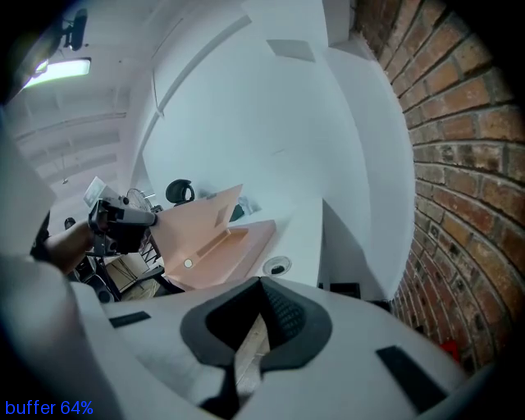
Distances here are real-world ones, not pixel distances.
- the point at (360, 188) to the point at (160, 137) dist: 185.2 cm
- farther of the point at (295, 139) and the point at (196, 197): the point at (196, 197)
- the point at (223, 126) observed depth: 69.3 cm
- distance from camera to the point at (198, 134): 80.1 cm
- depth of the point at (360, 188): 48.9 cm
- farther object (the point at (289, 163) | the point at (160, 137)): the point at (160, 137)
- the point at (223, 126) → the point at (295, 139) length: 48.3 cm
